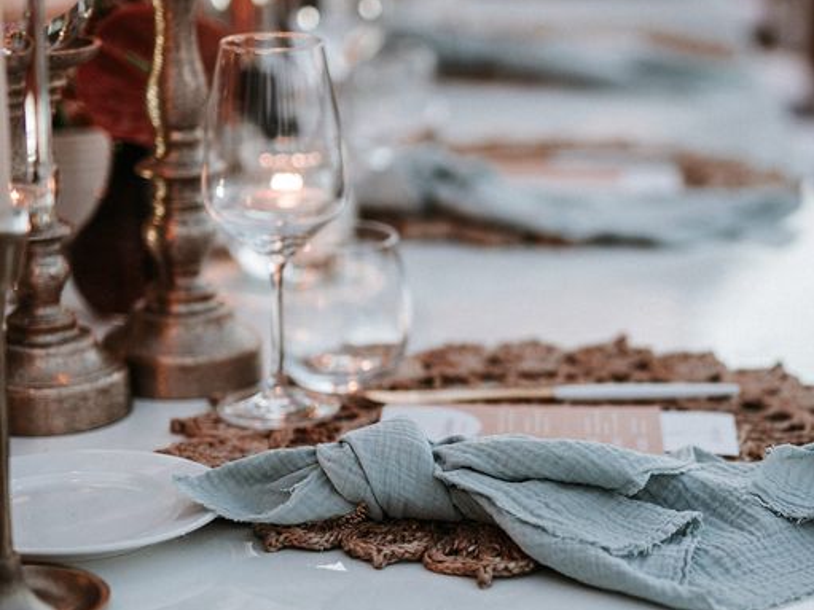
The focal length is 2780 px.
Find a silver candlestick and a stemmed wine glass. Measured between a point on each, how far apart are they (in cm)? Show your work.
Silver candlestick: at (180, 218), depth ≈ 153.3 cm
Stemmed wine glass: at (274, 182), depth ≈ 151.4 cm
Difference in the image plane ≈ 5.8 cm
Depth difference = 153.3 − 151.4 = 1.9 cm
Distance = √(difference in the image plane² + depth difference²) = √(5.8² + 1.9²) = 6.1 cm
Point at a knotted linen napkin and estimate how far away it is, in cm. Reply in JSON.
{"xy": [598, 508], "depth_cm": 134.8}
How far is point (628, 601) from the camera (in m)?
1.305
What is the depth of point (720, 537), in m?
1.343
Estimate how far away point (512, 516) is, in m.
1.334
